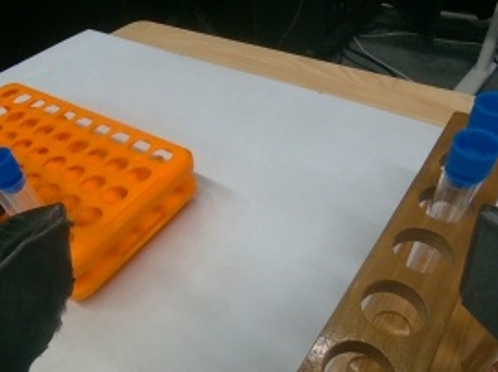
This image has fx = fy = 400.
1. I'd like the real length of the blue cap at 478,146, please. Give it in millimetres. Just the number.
22
2. Does the orange rack at 104,168 or the wooden test-tube rack at 380,348 sit farther from the camera?
orange rack
